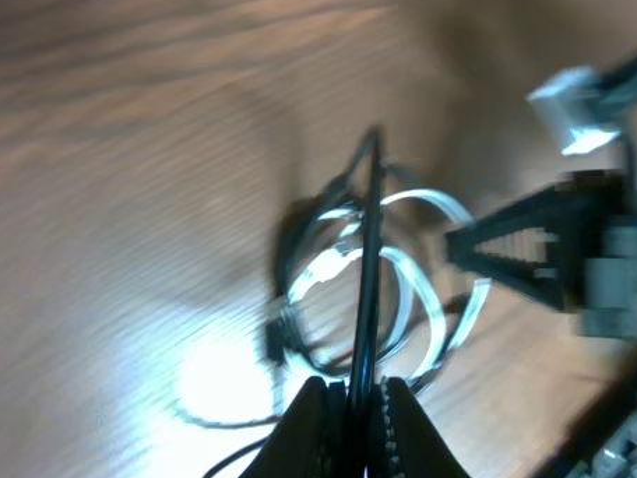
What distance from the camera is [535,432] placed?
1.201 ft

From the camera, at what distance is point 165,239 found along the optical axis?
9.84 inches

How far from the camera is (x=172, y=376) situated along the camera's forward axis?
0.257 metres

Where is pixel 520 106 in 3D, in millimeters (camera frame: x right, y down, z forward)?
(153, -100, 333)

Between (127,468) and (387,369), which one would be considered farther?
(387,369)

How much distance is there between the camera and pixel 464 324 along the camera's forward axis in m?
0.329

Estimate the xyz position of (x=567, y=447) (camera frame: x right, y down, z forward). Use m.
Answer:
(0.223, 0.187, 0.383)

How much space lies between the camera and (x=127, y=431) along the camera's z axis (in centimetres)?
25.0

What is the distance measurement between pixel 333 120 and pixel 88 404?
0.676 ft

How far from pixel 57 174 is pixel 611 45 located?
1.376 feet

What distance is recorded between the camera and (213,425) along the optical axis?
26.7 cm

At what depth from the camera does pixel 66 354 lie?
23.7 cm

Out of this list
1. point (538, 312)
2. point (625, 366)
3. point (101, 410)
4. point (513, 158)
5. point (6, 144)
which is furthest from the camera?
point (625, 366)

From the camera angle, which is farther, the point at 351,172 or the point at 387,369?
the point at 387,369

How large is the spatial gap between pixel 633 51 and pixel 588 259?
273 mm

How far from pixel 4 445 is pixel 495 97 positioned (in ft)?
1.178

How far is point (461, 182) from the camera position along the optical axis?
0.318m

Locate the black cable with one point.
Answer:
(366, 256)
